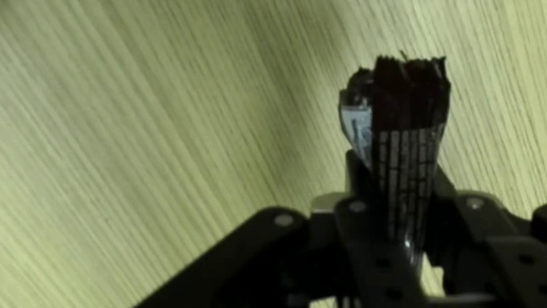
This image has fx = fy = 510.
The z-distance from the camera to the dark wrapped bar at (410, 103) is 13 cm.
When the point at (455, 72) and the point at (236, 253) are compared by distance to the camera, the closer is the point at (236, 253).
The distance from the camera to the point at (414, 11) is 22 cm.
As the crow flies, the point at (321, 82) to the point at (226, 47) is 5 cm.
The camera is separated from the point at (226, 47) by 23 cm.
